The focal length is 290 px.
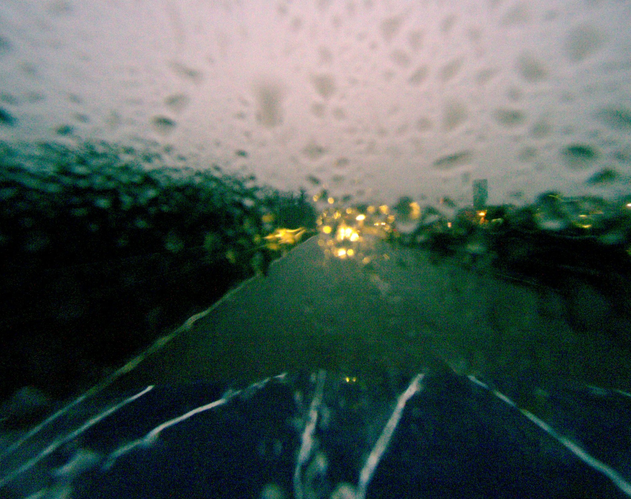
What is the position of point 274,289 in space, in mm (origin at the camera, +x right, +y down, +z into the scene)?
(-1142, 1102, 8166)

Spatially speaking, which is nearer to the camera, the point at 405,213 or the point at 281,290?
the point at 281,290

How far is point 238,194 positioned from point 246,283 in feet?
221

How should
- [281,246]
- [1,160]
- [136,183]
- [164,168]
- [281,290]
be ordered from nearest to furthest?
1. [281,290]
2. [281,246]
3. [136,183]
4. [164,168]
5. [1,160]

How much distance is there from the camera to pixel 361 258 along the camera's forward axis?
48.4 ft

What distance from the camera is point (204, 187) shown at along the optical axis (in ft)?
194

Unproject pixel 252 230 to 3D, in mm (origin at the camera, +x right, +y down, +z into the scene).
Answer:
(-15044, -4624, 69973)

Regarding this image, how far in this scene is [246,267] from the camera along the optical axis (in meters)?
13.2

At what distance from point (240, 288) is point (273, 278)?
1645mm

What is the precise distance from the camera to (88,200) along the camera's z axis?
150ft

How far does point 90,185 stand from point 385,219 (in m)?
52.5

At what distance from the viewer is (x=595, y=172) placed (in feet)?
6.74

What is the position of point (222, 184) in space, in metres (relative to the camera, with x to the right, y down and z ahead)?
(-19.83, -14.07, 62.06)

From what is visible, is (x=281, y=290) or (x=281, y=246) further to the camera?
(x=281, y=246)

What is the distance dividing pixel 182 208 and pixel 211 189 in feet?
33.8

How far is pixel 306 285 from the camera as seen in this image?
8.54 metres

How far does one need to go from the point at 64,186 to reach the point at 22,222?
1979 cm

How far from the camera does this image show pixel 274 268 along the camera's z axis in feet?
40.2

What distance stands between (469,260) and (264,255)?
34.2 ft

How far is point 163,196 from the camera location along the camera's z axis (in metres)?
50.1

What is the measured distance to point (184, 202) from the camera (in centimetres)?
5594

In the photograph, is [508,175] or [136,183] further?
[136,183]

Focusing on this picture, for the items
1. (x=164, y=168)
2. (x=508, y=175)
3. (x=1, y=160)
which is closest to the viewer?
(x=508, y=175)
